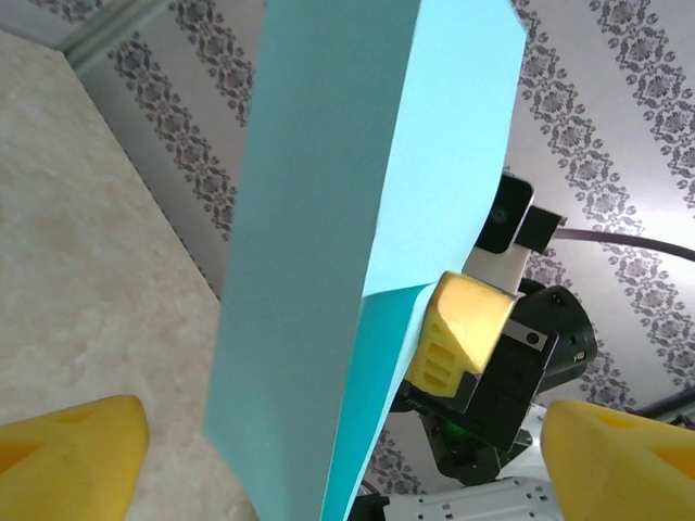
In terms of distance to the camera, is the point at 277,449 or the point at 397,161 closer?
the point at 397,161

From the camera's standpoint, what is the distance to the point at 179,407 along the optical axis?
491mm

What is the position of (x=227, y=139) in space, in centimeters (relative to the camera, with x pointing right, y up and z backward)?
(-18.9, 20.9, -71.5)

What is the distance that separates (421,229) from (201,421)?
0.47m

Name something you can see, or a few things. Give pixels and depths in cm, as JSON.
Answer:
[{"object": "paper", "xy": [315, 216], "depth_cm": 11.2}]

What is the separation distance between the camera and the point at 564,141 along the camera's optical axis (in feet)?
2.14

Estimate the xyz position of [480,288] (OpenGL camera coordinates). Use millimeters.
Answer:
(51, -9, -156)

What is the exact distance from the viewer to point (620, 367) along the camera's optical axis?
2.327 ft

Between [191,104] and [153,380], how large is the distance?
0.46 meters

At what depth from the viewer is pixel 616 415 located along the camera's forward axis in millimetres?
82

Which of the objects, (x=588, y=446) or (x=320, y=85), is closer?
(x=588, y=446)

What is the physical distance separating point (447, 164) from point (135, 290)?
0.49 meters

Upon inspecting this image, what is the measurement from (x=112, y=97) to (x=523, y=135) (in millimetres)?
681

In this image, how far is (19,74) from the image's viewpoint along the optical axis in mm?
542

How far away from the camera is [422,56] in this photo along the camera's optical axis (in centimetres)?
10.2

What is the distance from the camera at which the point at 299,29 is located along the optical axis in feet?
0.35

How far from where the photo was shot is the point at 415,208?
12.1cm

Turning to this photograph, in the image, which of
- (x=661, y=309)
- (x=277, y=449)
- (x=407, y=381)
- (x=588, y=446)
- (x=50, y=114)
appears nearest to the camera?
(x=588, y=446)
